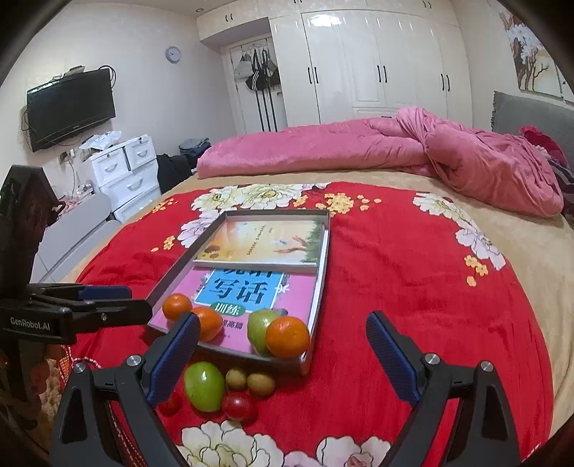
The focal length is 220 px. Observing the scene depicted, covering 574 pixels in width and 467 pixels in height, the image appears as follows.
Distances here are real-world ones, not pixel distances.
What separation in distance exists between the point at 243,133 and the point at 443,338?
12.004 ft

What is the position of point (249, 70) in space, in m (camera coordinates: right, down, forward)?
(-0.516, -2.657, 2.396)

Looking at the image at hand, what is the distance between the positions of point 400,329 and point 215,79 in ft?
11.486

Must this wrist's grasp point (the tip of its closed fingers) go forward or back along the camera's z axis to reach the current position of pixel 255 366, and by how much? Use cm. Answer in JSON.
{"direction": "forward", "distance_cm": 5.7}

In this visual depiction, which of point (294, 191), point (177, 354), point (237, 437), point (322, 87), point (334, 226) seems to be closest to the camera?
point (177, 354)

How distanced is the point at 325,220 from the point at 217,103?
10.237 feet

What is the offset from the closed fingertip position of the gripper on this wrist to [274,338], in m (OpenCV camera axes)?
(-0.010, 0.036, 0.043)

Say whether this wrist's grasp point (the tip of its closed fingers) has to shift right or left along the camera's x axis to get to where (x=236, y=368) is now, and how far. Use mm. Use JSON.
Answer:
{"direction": "left", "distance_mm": 49}

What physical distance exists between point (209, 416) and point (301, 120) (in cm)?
278.4

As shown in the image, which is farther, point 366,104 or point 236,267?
point 366,104

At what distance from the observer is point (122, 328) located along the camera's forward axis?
9.72 inches

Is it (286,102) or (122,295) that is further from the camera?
(286,102)

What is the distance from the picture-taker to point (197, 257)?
35.5cm

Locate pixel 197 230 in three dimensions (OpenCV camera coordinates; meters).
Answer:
(-0.189, -0.046, 0.449)

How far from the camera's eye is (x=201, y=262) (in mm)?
342

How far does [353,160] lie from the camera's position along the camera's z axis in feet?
2.190

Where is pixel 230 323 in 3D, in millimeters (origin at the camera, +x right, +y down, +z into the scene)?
(-65, 87, 248)

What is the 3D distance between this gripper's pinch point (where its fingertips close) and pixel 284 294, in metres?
0.153

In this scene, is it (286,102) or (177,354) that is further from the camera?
(286,102)

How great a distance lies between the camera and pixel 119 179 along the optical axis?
3.598 feet

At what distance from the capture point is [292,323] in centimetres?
17.7

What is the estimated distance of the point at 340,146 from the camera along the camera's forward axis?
68.8 cm

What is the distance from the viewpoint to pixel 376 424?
0.130m

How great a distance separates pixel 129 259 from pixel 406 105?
283.9cm

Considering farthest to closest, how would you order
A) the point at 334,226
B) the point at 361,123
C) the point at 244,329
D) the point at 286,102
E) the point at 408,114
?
the point at 286,102
the point at 361,123
the point at 408,114
the point at 334,226
the point at 244,329

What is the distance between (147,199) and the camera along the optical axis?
135.7 centimetres

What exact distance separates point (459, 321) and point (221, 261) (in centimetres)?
34.4
